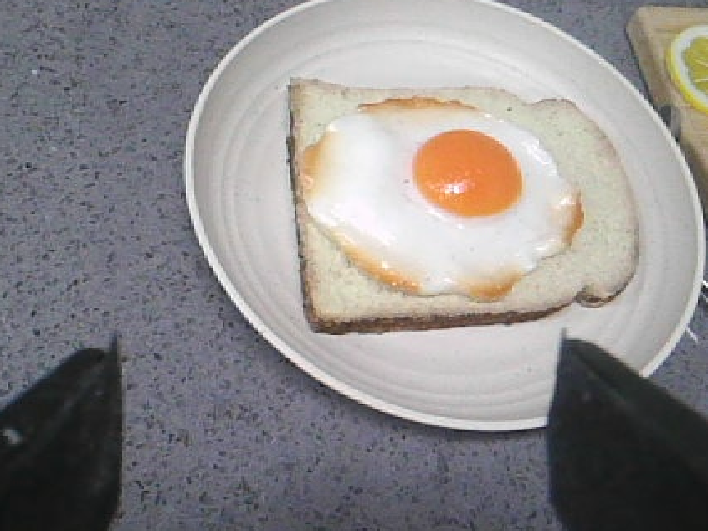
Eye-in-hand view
How far apart, point to point, are the spot at pixel (613, 220) and the spot at pixel (658, 213) (cm)?
2.2
Is the spot at pixel (613, 220) more than 50 centimeters from where the picture was taken?
No.
Can you estimate how far the spot at pixel (434, 32) is from the spot at pixel (626, 106) (cm)?
9.0
Give me the depth of the spot at pixel (258, 401). Use cm.
28.1
From the camera's point of view, is the spot at pixel (261, 109) more than 46 centimeters away?
No.
what depth is the spot at pixel (626, 106) at
Use cm.
34.7
Judge whether the spot at pixel (384, 188) lies more than 50 centimeters away from the camera.
No.
Depth of the spot at pixel (434, 32) from the viewer (cm)?
36.7
